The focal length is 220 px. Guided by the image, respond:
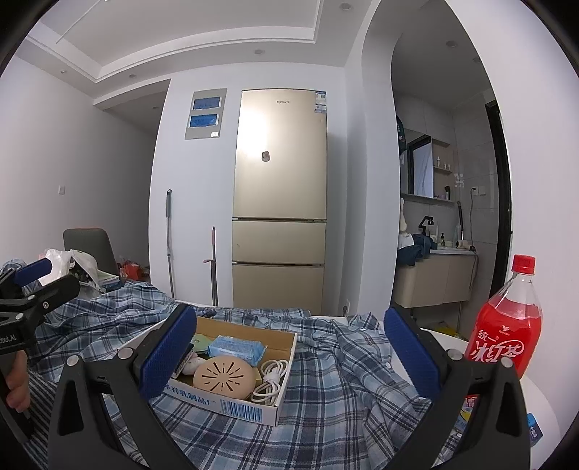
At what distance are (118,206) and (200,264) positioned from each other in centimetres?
198.3

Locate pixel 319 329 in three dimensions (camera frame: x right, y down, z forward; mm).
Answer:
(62, 177, 423)

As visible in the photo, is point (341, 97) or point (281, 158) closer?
point (281, 158)

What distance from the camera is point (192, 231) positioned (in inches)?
67.61

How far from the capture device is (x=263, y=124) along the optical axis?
1158mm

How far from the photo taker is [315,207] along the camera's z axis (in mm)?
1207

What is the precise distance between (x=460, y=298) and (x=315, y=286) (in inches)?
48.97

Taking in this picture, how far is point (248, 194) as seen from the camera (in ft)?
3.936

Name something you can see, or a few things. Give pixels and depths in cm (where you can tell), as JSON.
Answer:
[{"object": "mop handle", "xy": [168, 235], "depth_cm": 171.1}, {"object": "gold fridge", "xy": [279, 203], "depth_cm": 120.4}, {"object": "coiled white cable", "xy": [270, 381]}, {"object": "red drink bottle", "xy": [506, 325]}, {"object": "white table", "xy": [448, 338], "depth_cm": 36.7}]

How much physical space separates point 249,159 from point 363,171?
2.380ft

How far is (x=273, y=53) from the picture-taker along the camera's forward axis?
1.461m

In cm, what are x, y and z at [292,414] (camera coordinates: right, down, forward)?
(0.4, 21.2, 21.3)

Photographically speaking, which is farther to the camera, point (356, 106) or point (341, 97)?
point (341, 97)

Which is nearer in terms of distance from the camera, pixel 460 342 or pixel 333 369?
pixel 333 369

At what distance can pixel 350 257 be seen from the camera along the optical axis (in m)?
1.570

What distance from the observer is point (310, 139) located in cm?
116.9

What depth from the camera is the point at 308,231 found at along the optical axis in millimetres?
1220

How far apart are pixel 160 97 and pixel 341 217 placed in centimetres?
251.4
